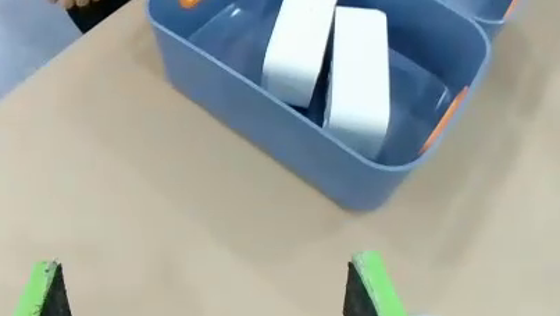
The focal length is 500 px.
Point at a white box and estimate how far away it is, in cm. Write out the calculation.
Pixel: (299, 38)
Opposite edges: (274, 29), (327, 44)
Size in the image = sqrt((327 - 274)^2 + (44 - 29)^2) = 55 px
Actual size ≈ 4.8 cm
Distance = focal length * actual size / size in the image = 500 * 4.8 / 55 = 43.6 cm
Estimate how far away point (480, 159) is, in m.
0.447
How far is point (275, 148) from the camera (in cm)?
43.6
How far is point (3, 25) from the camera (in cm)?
183.3
